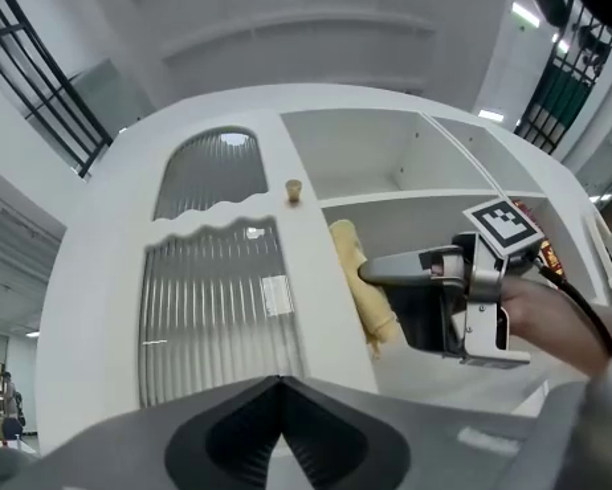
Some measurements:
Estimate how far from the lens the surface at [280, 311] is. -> ~19 centimetres
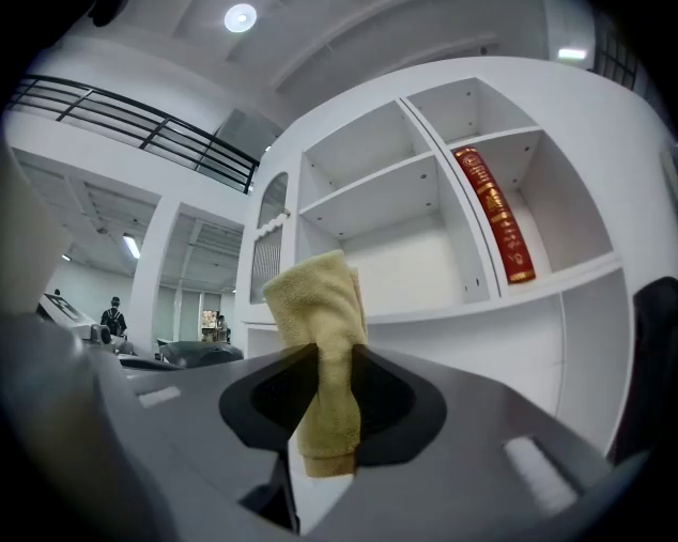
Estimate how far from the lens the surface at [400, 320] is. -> ~27 centimetres
